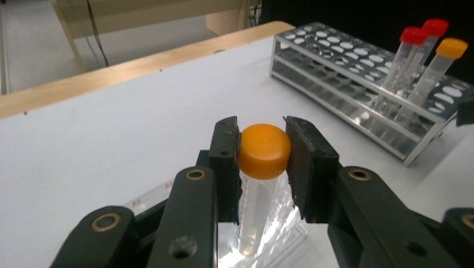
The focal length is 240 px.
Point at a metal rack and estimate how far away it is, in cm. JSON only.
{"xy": [331, 65], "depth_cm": 31.3}
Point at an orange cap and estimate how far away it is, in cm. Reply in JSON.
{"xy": [265, 147], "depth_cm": 9.6}
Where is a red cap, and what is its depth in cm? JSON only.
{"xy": [414, 36], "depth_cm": 23.4}
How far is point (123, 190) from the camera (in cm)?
24.8
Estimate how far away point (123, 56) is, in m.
1.87
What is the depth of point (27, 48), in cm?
193.6
